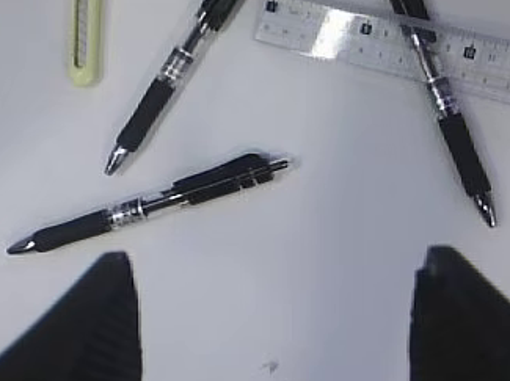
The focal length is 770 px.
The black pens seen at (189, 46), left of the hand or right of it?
left

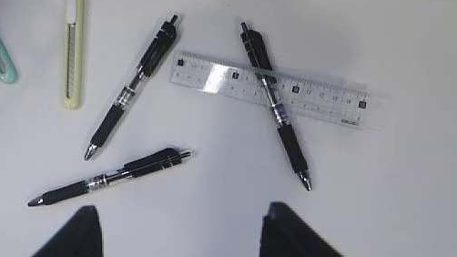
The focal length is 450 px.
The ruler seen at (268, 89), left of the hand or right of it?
right

